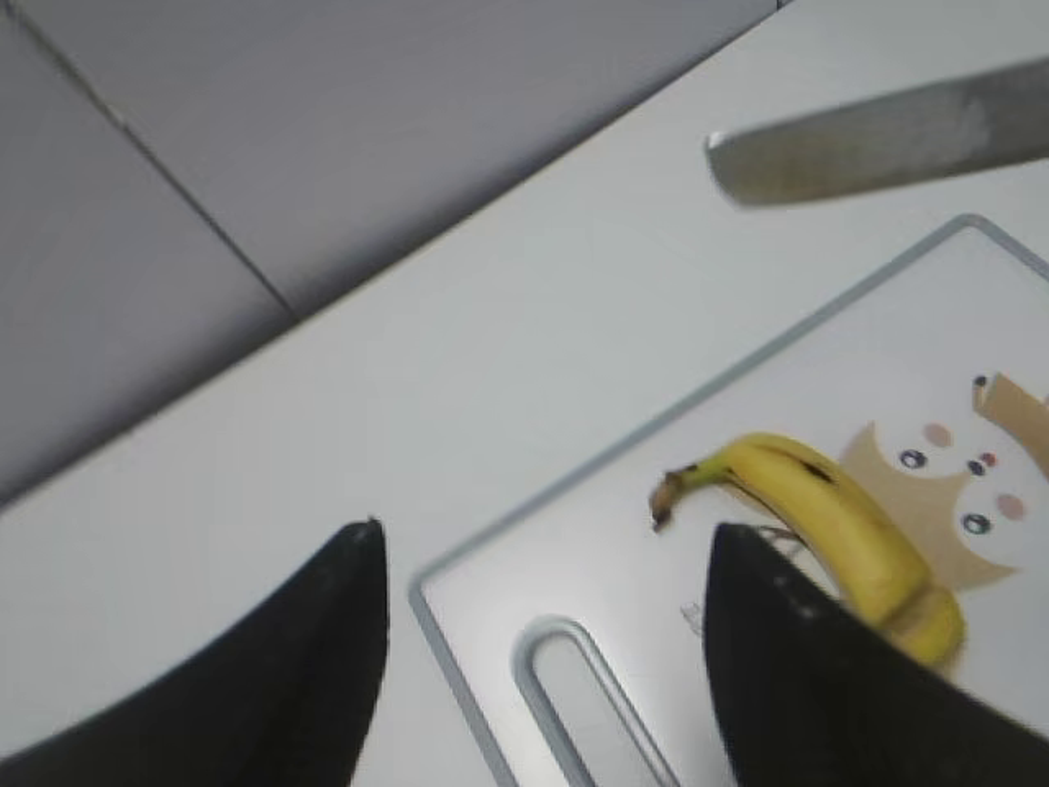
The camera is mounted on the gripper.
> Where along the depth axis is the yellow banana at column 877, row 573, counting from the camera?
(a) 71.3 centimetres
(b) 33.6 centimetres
(b)
